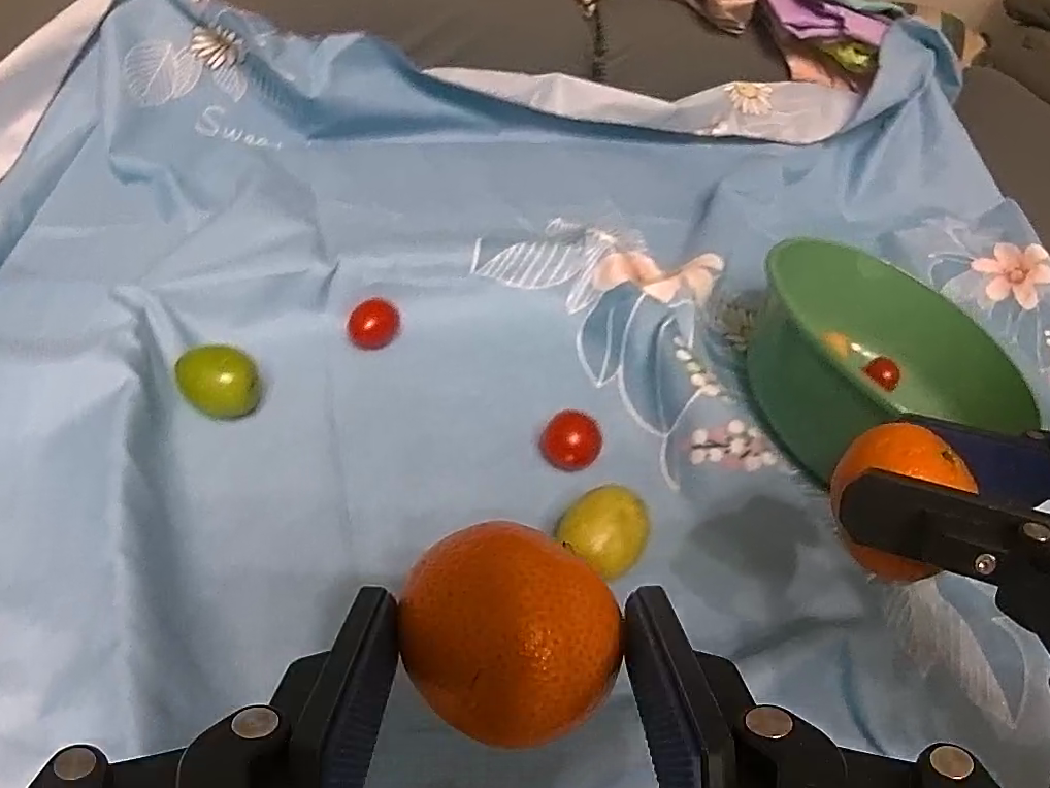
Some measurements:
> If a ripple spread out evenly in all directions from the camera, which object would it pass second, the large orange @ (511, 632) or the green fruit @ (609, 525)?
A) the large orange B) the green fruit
B)
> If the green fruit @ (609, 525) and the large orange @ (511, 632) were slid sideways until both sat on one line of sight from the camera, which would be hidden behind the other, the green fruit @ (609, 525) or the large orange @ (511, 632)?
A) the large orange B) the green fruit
B)
